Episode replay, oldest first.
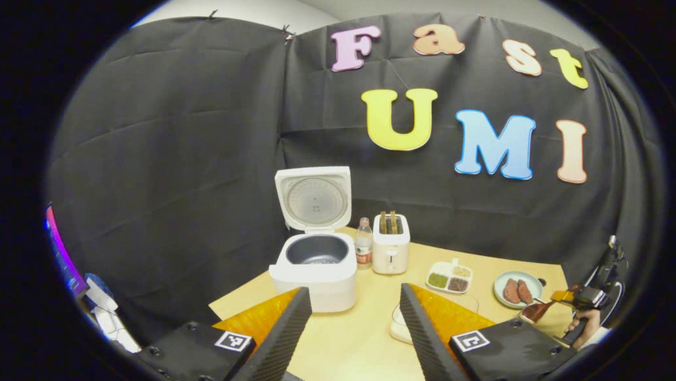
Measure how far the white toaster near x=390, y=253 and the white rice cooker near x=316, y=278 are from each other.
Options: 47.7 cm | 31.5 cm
31.5 cm
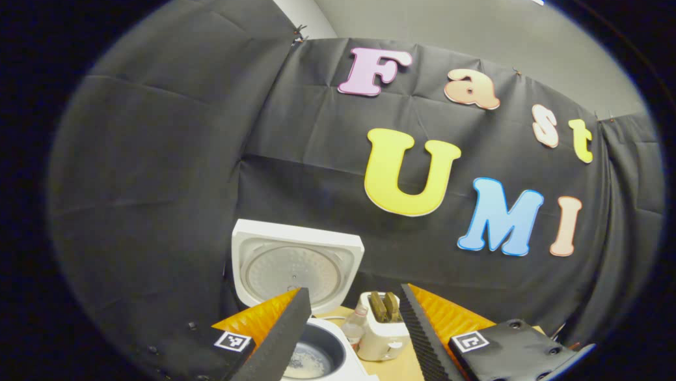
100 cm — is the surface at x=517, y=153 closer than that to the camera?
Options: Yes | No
Yes
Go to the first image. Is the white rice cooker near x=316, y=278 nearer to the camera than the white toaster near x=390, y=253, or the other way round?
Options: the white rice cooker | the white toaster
the white rice cooker
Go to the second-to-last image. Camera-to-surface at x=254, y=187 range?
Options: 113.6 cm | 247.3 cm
113.6 cm
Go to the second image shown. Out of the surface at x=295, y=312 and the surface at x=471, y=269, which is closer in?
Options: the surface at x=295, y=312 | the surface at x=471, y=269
the surface at x=295, y=312
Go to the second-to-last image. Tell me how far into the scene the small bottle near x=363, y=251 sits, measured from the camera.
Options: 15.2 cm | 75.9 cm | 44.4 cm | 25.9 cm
75.9 cm
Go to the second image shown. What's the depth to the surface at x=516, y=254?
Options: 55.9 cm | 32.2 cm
55.9 cm
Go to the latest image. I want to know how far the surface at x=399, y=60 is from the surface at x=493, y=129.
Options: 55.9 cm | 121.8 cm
55.9 cm
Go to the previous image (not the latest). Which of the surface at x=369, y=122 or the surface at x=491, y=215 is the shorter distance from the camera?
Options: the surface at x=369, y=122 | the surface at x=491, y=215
the surface at x=491, y=215
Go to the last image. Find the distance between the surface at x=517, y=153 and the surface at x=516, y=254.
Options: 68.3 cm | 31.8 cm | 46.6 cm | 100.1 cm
46.6 cm
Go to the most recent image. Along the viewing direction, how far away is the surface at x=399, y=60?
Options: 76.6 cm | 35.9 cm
76.6 cm
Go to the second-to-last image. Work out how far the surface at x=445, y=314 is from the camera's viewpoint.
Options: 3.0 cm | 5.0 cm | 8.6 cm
8.6 cm
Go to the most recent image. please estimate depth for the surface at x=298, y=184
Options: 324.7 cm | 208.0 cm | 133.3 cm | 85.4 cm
85.4 cm
